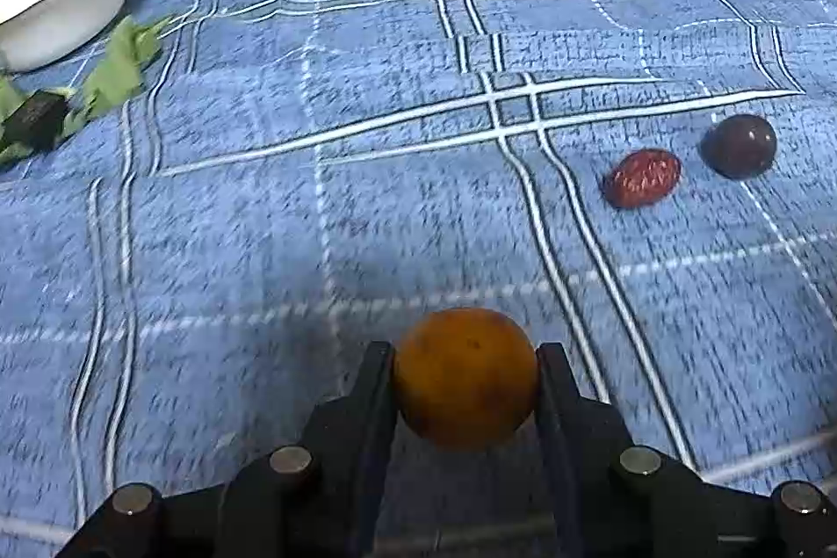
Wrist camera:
which one closer to camera, the orange fruit at (465,375) or the blue plaid cloth at (384,168)?
the orange fruit

Could a parallel gripper set to 40 millimetres close around the orange fruit at (465,375)? (yes/no)
yes

